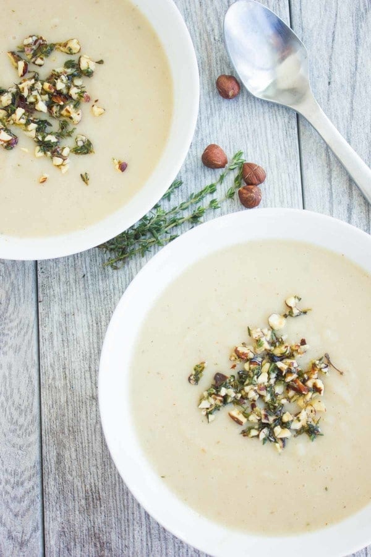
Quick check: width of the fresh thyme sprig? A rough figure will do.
Around 2cm, I'd say.

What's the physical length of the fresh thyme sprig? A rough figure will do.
Somewhere around 10cm.

